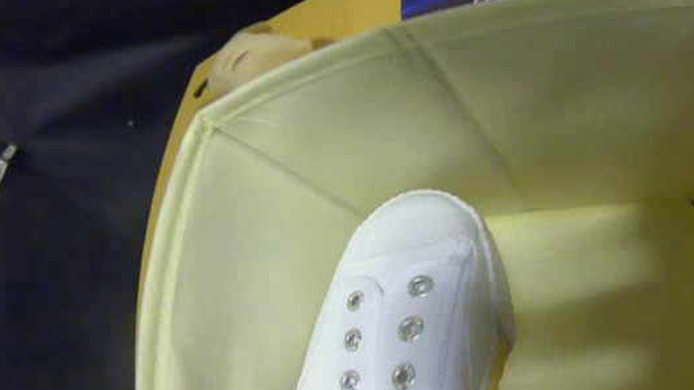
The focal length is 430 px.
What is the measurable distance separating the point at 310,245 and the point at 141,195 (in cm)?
92.9

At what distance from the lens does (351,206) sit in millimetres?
223

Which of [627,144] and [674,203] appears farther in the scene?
[674,203]

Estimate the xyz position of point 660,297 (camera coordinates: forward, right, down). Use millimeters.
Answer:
(178, 164, 53)

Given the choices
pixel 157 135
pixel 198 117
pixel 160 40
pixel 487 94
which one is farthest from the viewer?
pixel 157 135

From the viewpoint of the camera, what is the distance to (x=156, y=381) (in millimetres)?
119

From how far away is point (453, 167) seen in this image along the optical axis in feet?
0.632

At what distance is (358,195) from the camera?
214 millimetres

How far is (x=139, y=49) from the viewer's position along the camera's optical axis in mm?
728

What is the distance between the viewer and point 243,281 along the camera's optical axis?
0.520ft

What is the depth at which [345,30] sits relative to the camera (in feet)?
1.558

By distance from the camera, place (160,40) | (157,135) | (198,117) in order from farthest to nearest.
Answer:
(157,135)
(160,40)
(198,117)

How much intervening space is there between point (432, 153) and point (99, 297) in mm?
917

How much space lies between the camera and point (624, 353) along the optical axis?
0.572ft

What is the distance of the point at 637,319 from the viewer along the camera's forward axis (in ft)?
0.590

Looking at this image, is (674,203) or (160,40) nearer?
(674,203)

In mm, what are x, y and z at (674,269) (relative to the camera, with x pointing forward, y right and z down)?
(181, 174, 35)

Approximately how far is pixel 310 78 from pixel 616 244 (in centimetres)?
19.0

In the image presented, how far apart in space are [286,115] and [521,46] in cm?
8.5

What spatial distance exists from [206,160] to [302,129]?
38 millimetres

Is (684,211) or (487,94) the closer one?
(487,94)

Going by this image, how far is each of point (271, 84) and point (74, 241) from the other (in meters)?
0.916

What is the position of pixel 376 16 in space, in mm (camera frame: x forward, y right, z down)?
(458, 20, -238)
